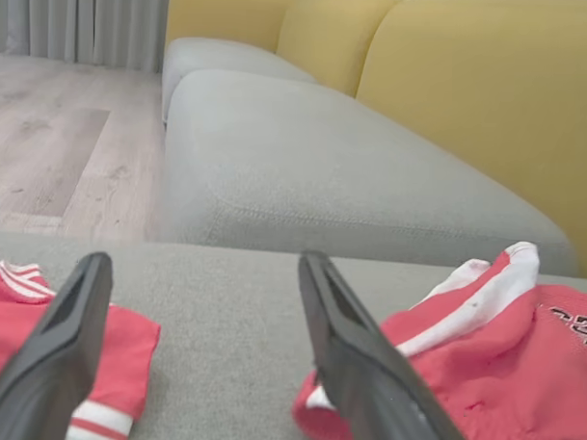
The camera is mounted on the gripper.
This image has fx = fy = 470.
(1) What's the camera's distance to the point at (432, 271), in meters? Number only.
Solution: 0.432
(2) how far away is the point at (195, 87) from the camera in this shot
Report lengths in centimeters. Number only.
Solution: 123.8
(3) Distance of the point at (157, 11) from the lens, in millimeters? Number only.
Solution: 3196
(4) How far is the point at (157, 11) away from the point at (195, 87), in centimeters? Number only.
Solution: 235.2
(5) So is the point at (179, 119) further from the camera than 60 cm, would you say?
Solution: Yes.
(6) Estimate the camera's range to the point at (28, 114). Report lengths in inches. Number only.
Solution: 72.3
